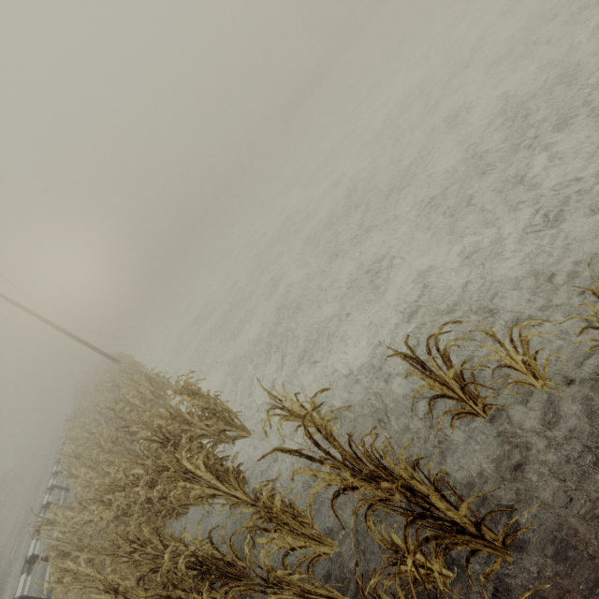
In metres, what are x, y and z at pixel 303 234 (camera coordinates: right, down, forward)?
(0.17, -2.62, 12.07)

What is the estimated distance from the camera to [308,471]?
2.85 metres

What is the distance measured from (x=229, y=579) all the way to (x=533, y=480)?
13.3 ft

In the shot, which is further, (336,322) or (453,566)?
(336,322)

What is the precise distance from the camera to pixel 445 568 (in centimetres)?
279

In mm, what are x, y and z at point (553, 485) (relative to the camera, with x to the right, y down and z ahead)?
(2287, 1672, 2695)

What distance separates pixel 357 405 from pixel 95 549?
7.17 metres

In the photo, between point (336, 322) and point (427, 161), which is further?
point (427, 161)

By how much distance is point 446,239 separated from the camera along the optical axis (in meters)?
5.69

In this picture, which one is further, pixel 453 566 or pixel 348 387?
pixel 348 387

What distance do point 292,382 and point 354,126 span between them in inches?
605

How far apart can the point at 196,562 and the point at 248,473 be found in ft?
5.95

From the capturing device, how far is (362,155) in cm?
1238

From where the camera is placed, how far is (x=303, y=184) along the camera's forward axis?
17469 millimetres

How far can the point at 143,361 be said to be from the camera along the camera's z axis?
23.8 meters

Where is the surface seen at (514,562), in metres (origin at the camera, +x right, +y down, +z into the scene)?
(1.83, 2.24, 2.55)

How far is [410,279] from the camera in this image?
581 cm

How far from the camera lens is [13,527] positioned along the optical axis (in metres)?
20.5

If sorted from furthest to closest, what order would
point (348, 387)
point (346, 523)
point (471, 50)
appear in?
point (471, 50) > point (348, 387) > point (346, 523)

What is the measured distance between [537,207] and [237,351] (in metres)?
8.61

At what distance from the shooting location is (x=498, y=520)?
9.27 ft

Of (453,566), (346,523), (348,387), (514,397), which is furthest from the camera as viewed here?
(348,387)
